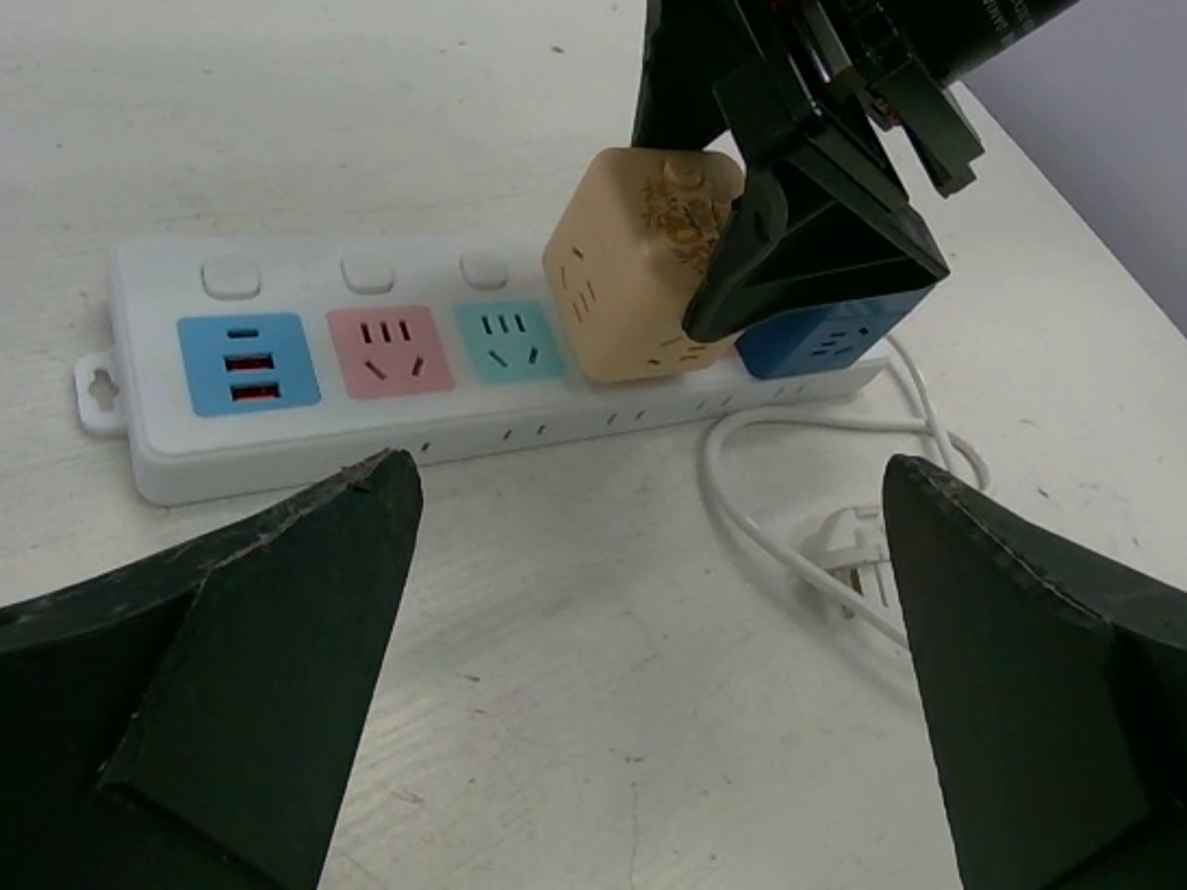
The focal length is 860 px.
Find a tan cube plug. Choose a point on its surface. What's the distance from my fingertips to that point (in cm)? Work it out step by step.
Where the fingertips would meet: pixel (647, 473), depth ≈ 14.9 cm
Tan cube plug: pixel (630, 250), depth ≈ 25.2 cm
Ahead = object depth - fingertip depth = 25.2 - 14.9 = 10.3 cm
Right of the fingertips ≈ -0.9 cm
Down from the fingertips ≈ -5.4 cm
Total distance = √(ahead² + right² + down²) = √(10.3² + (-0.9)² + (-5.4)²) = 11.7 cm
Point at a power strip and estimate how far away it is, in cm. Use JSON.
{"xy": [267, 363], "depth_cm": 25.1}
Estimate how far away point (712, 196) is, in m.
0.273
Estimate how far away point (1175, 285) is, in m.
0.662
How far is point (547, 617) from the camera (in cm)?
28.0
